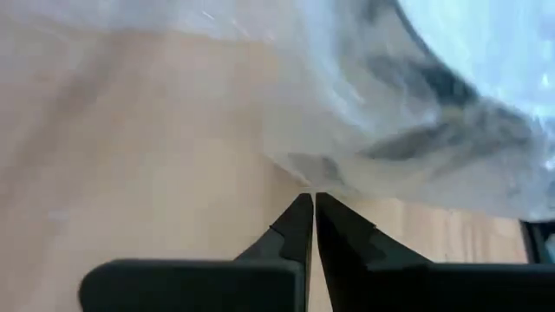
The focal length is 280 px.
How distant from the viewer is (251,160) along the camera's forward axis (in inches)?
6.71

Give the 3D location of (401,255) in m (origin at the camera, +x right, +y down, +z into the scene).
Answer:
(0.026, 0.021, 0.060)

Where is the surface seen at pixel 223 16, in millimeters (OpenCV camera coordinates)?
(-42, -106, 207)

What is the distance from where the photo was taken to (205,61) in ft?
0.62

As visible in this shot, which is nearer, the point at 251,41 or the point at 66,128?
the point at 66,128

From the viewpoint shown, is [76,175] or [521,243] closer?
[76,175]

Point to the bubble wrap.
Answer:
(307, 178)

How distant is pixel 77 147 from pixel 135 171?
3.2 cm

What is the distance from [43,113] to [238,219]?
118 mm

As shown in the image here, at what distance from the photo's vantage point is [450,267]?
1.39 inches

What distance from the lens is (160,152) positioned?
0.516 ft

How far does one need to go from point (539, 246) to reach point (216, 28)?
0.28m

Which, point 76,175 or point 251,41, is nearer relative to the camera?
point 76,175

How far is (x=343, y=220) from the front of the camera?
0.256 ft

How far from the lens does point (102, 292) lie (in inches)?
1.38

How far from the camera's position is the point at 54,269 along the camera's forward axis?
12.4cm

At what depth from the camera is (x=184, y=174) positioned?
0.513 ft

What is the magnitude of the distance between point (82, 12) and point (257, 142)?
0.455 ft
